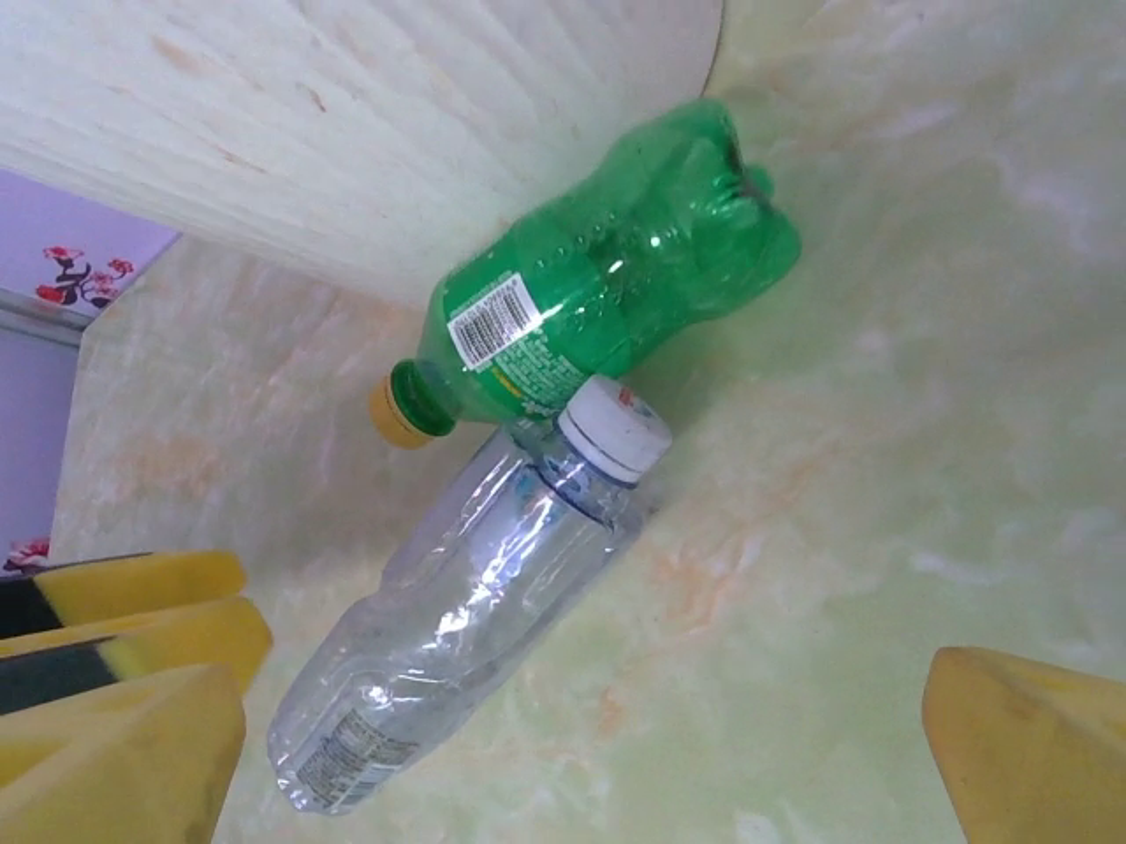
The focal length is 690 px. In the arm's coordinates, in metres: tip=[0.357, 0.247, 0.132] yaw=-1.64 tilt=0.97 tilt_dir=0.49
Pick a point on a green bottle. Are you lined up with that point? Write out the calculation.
Green bottle: at (600, 299)
Spot straight below the gripper: (853, 672)
Offset right in the picture: about -0.039 m
Offset up in the picture: about 0.103 m
Picture right, in the arm's axes = (cos(yaw), sin(yaw)) = (cos(-1.64), sin(-1.64)) = (-0.069, -0.998)
Picture up, in the arm's axes = (-sin(yaw), cos(yaw)) = (0.998, -0.069)
Move = offset right * picture right + offset up * picture up = -0.039 * (-0.069, -0.998) + 0.103 * (0.998, -0.069) = (0.105, 0.032) m
Goal = tip + move = (0.357, 0.247) + (0.105, 0.032) = (0.462, 0.279) m
Distance to move = sqrt(0.105^2 + 0.032^2) = 0.110 m
Lined up (within 0.02 m)? 0.110 >= 0.02, so no
